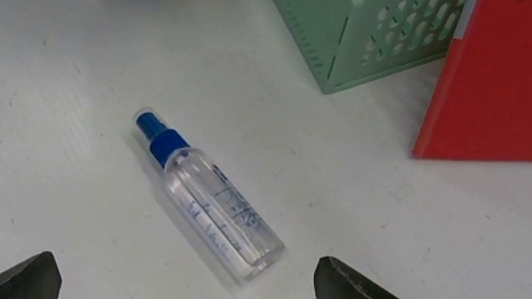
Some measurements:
The distance between the lens and the small spray bottle at (209, 201) is 33 cm.
